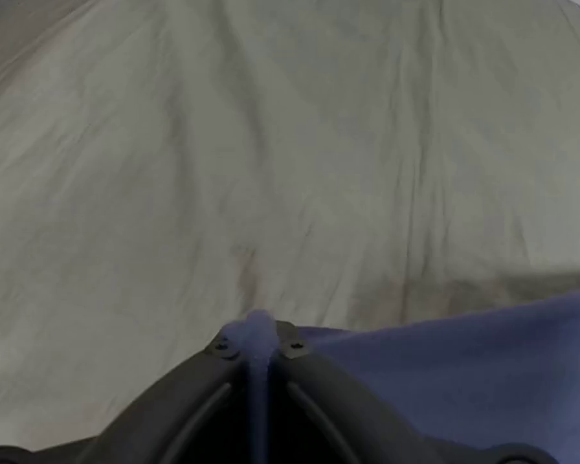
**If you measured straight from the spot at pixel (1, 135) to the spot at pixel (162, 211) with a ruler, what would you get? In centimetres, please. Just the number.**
16.5

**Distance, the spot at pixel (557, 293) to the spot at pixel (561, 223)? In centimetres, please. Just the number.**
6.5

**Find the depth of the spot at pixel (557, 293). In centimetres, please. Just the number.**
22.1

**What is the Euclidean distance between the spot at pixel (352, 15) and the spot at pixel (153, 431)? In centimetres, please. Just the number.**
41.5

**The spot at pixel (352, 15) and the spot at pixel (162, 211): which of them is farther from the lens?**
spot at pixel (352, 15)

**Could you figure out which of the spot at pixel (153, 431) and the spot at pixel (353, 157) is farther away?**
spot at pixel (353, 157)

